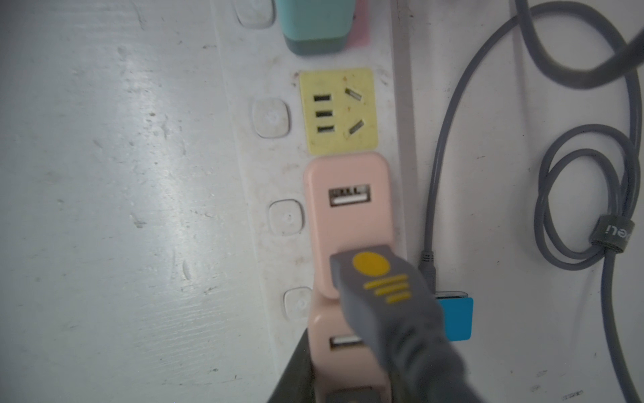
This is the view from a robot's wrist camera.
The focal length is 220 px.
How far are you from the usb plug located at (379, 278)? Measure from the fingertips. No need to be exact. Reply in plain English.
Distance from the claw tips to the usb plug located at (379, 278) is estimated at 2 inches.
